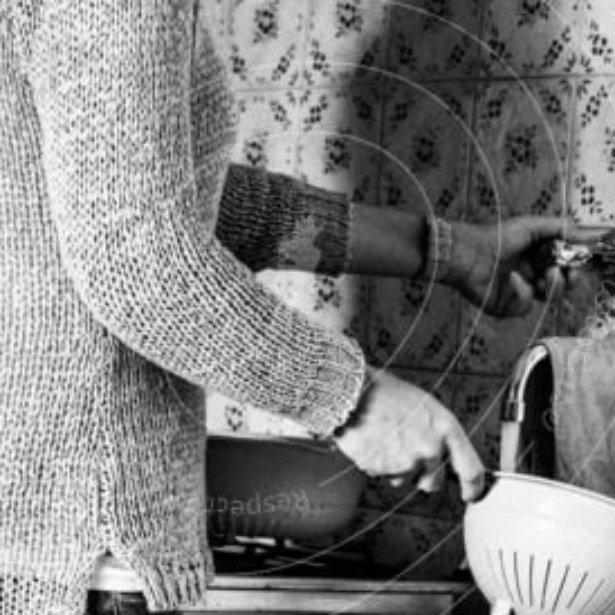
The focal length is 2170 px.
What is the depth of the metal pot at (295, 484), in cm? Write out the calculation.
Edge pixels: (206, 488), (364, 495)
Real span ≈ 10.8 cm
Span in pixels = √((364 − 206)² + (495 − 488)²) = 158 px
Depth = focal length × real span / span in pixels = 2170 × 10.8 / 158 = 148.3 cm
